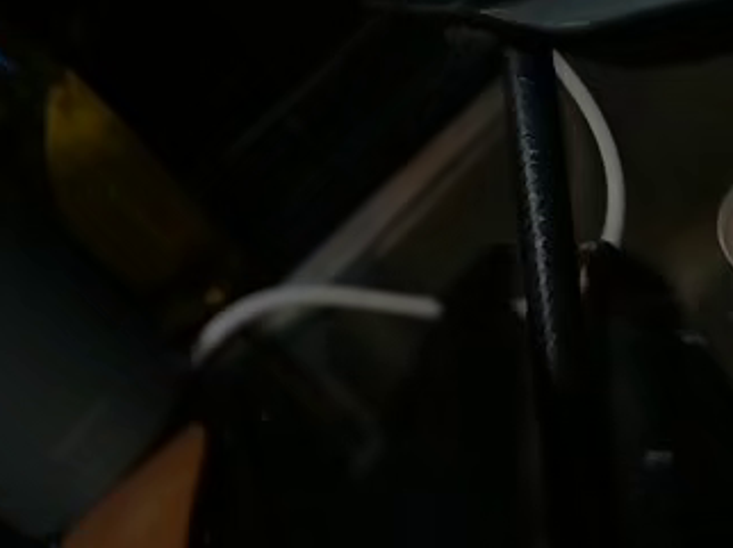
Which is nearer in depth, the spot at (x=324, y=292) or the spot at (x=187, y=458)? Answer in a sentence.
Of the two, the spot at (x=324, y=292) and the spot at (x=187, y=458), the one nearest the camera is the spot at (x=187, y=458).
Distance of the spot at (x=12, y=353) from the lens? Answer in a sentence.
The depth of the spot at (x=12, y=353) is 42.8 cm.
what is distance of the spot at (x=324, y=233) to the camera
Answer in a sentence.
The camera depth at the spot at (x=324, y=233) is 58.0 cm.
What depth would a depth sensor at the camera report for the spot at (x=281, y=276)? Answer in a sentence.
Seen from the camera, the spot at (x=281, y=276) lies at a depth of 57.0 cm.
